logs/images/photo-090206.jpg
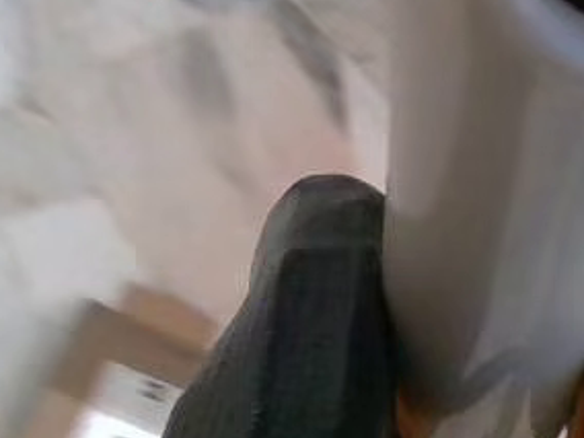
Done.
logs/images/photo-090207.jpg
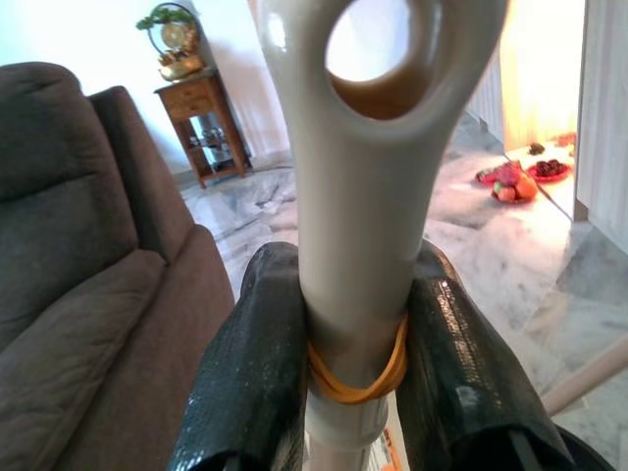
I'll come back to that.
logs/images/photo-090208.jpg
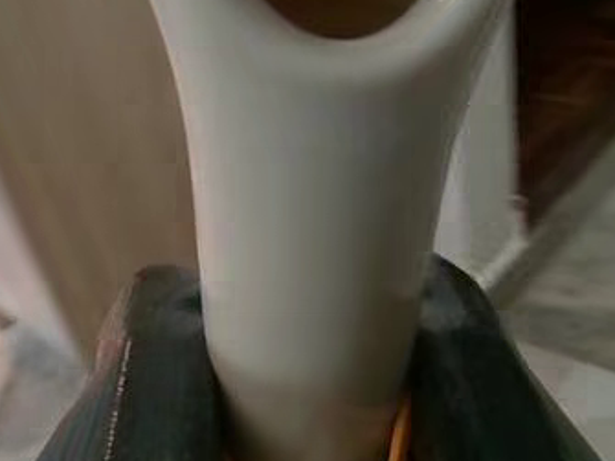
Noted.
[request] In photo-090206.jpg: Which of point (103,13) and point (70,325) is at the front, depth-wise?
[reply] Pretty sure it's point (70,325).
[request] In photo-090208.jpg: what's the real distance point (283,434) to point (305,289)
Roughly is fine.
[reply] That's roughly 17 mm.
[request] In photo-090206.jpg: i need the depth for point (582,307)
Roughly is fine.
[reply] Close to 63 mm.
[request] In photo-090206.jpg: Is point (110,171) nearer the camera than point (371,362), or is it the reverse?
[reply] Should be point (371,362).
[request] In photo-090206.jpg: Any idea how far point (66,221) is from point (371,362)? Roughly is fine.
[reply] Around 829 mm, point to point.
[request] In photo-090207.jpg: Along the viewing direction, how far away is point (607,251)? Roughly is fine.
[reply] I'd estimate 1196 mm.
